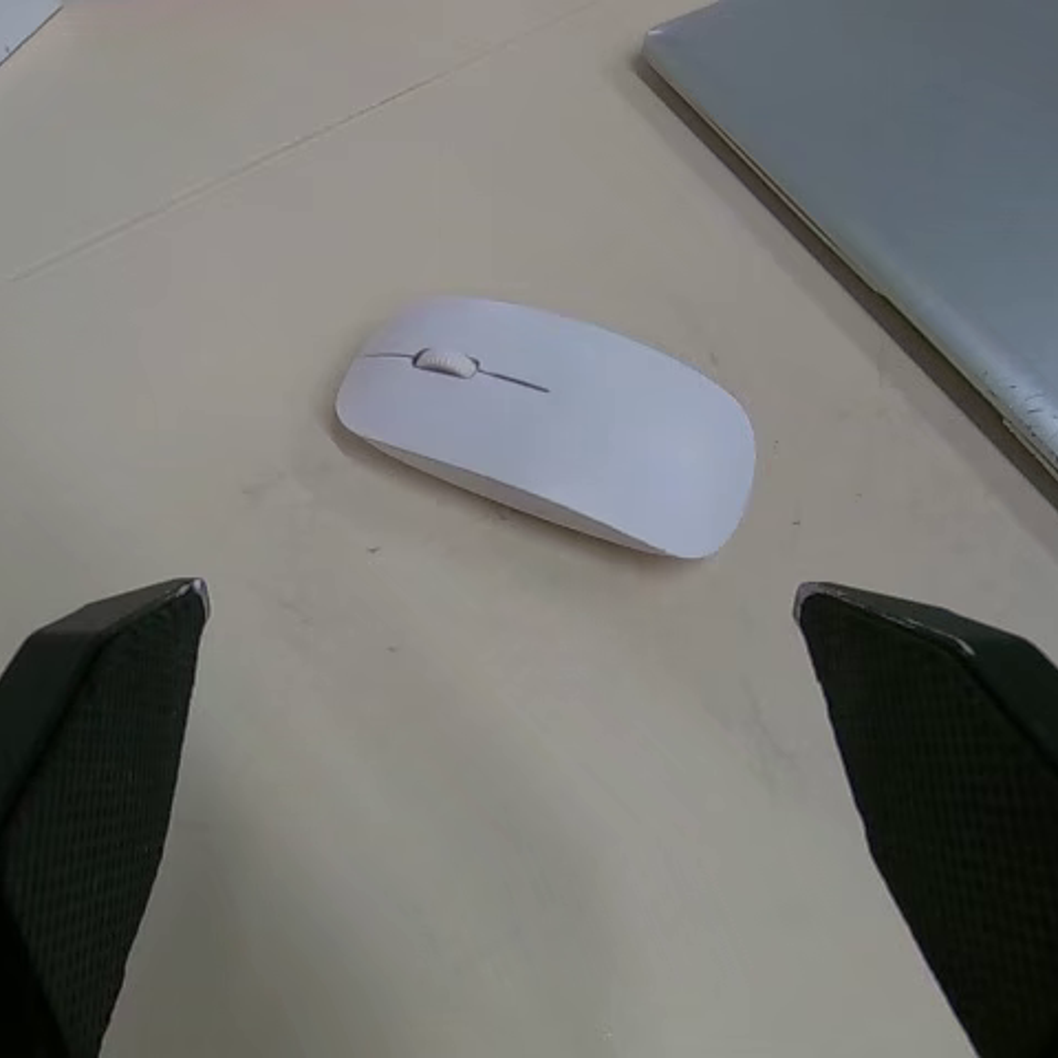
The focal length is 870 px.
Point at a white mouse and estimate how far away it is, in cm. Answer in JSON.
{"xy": [574, 424], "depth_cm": 21.8}
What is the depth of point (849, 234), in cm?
25.9
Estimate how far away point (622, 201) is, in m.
0.274
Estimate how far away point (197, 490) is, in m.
0.226
